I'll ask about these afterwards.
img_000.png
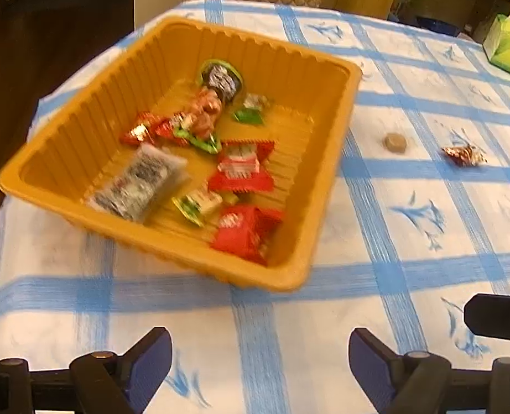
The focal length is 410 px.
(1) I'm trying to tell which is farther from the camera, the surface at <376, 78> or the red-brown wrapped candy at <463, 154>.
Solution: surface at <376, 78>
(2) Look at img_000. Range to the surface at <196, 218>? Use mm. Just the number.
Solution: 306
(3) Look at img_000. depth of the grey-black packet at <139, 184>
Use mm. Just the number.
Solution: 301
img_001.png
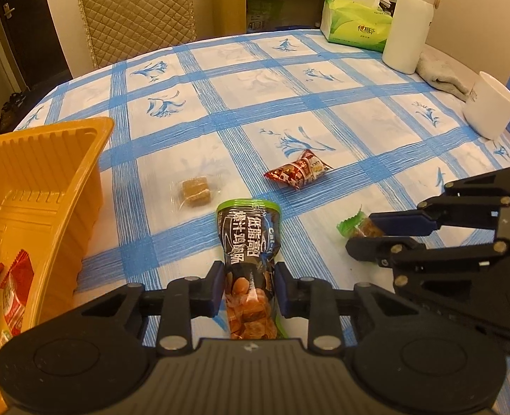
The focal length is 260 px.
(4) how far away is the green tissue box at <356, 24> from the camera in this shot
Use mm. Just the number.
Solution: 366
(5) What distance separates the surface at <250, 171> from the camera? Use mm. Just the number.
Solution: 222
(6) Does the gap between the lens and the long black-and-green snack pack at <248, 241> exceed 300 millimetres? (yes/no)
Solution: No
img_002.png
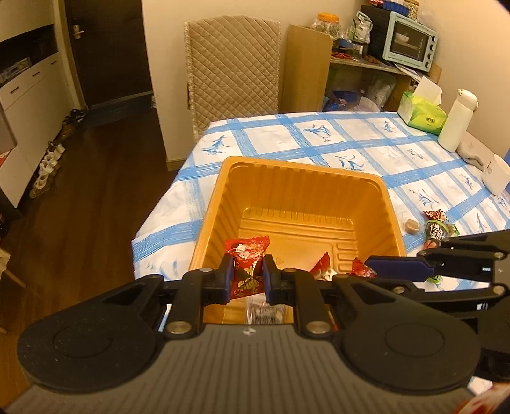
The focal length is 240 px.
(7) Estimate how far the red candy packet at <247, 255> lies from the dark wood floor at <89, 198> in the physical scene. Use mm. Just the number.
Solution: 1561
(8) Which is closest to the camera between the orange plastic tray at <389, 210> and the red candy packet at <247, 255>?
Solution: red candy packet
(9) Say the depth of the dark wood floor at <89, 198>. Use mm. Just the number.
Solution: 1310
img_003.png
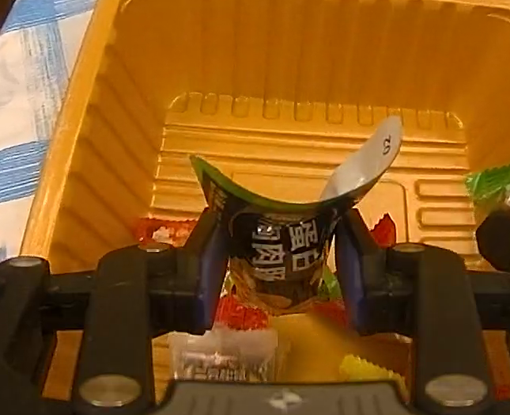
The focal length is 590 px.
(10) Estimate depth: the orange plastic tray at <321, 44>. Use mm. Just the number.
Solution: 271
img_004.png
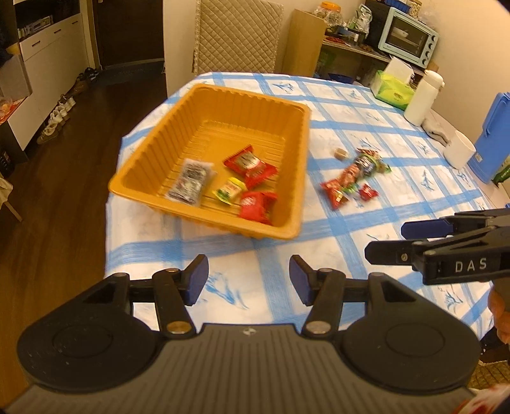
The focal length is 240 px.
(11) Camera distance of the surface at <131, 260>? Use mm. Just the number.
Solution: 249
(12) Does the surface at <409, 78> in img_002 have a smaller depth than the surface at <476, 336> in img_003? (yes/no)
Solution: No
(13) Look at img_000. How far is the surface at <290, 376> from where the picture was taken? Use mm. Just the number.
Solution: 246
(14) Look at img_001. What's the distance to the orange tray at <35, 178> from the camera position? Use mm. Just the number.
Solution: 192
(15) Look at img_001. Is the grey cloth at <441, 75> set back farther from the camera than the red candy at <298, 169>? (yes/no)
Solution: Yes
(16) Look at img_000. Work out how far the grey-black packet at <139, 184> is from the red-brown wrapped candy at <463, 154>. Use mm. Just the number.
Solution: 327
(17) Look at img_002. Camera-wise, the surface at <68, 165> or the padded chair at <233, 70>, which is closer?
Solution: padded chair at <233, 70>
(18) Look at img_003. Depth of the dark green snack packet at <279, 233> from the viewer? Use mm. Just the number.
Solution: 137
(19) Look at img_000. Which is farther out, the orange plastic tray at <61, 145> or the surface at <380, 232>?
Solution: surface at <380, 232>
